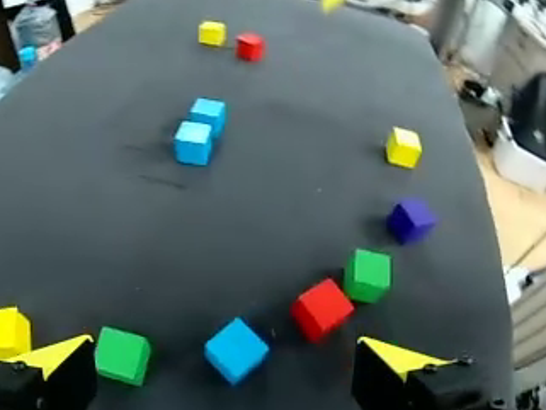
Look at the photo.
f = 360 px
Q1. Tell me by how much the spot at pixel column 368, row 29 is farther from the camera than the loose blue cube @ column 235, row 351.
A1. approximately 47.4 centimetres

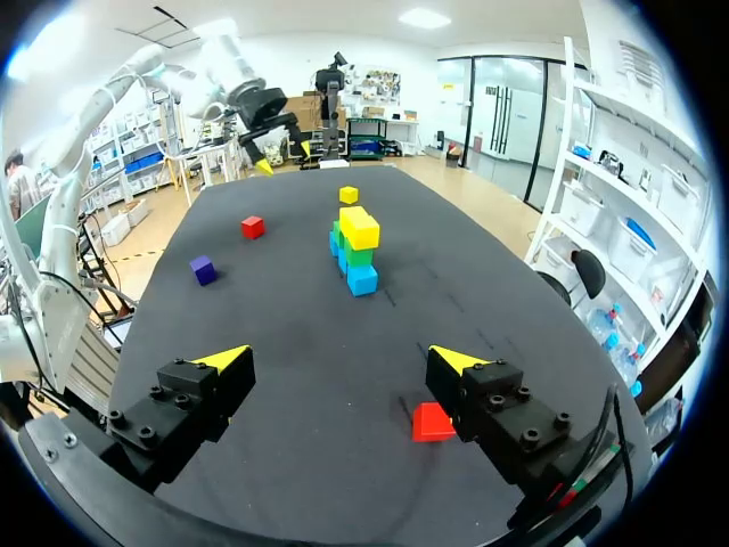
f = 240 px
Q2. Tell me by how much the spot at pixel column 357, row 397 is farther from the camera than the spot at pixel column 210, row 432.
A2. approximately 14.7 centimetres

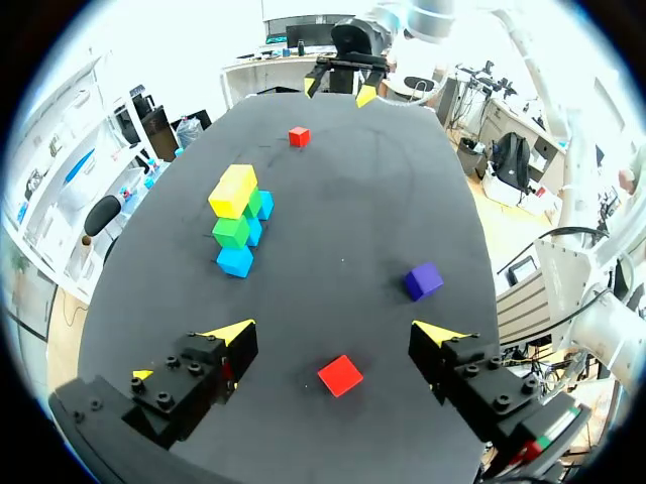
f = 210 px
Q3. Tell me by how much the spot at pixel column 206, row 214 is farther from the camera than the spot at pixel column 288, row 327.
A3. approximately 8.6 centimetres

